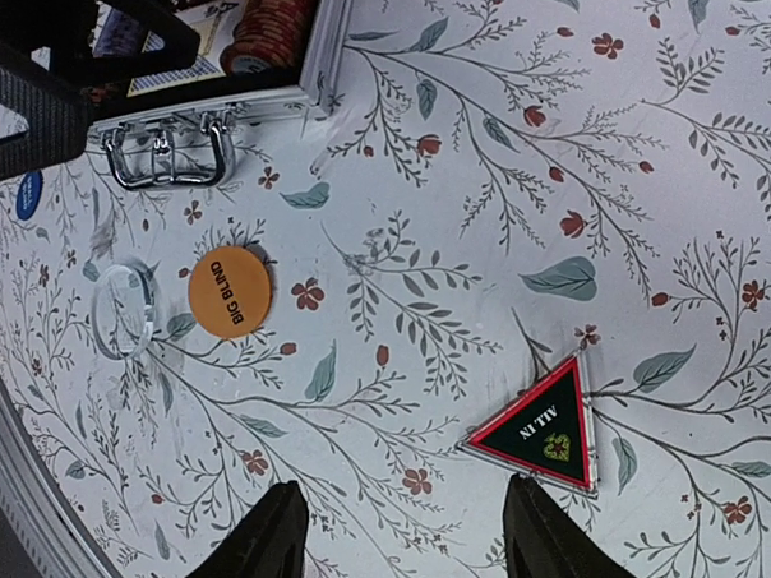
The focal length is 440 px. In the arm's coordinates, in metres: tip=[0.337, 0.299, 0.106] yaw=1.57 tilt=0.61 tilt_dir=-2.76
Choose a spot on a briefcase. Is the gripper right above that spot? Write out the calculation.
Briefcase: pixel (324, 46)
Spot straight below the gripper: (457, 420)
Error right in the picture ≈ -0.055 m
Error up in the picture ≈ 0.183 m
Picture right, in the arm's axes = (cos(yaw), sin(yaw)) = (cos(1.57), sin(1.57)) = (0.001, 1.000)
Picture up, in the arm's axes = (-sin(yaw), cos(yaw)) = (-1.000, 0.001)
Move = error right * picture right + error up * picture up = -0.055 * (0.001, 1.000) + 0.183 * (-1.000, 0.001) = (-0.183, -0.055) m
Goal = tip + move = (0.337, 0.299) + (-0.183, -0.055) = (0.154, 0.244) m
Distance to move = sqrt((-0.183)^2 + (-0.055)^2) = 0.191 m
Lined up (within 0.02 m)? 0.191 >= 0.02, so no
